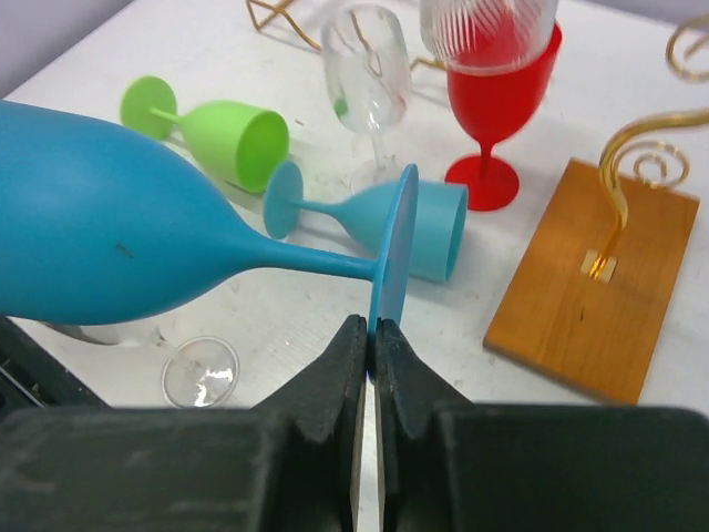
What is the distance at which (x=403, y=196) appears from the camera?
0.513 feet

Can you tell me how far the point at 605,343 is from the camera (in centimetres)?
36.7

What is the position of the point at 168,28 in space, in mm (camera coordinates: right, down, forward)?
(-263, -337, 691)

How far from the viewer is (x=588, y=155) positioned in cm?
48.4

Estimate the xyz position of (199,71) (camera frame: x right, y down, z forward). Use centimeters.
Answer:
(-20.1, -25.4, 63.5)

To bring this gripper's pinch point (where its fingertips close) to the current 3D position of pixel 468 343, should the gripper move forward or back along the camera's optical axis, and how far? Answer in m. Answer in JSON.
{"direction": "forward", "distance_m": 0.254}

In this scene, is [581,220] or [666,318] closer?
[666,318]

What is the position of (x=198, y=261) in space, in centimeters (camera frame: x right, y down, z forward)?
(-5.3, -0.2, 16.7)

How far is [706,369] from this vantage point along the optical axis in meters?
0.365

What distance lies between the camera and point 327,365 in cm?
10.1

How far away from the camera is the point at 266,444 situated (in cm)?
3.2

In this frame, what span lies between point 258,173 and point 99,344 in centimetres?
22.1

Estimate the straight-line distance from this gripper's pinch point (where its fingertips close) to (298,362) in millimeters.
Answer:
281

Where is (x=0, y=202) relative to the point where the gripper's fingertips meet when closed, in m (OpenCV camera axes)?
(-0.114, -0.038, 0.004)

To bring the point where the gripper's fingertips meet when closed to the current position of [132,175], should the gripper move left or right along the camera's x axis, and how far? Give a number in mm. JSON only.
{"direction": "left", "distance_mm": 78}

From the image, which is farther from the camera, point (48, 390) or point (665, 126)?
point (48, 390)

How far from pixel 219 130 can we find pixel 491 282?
0.961ft

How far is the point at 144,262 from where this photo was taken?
0.530 ft

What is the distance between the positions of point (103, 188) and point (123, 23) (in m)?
0.691

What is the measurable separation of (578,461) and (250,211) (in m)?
0.496

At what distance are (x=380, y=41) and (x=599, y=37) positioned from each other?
378 mm

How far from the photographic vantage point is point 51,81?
66.3cm

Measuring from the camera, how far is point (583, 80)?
53.6cm

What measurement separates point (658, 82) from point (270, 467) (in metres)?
0.639

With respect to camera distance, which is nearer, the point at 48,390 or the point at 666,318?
the point at 666,318

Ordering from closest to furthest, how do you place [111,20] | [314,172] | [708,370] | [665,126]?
[665,126]
[708,370]
[314,172]
[111,20]

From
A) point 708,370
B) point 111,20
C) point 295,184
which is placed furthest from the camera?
point 111,20
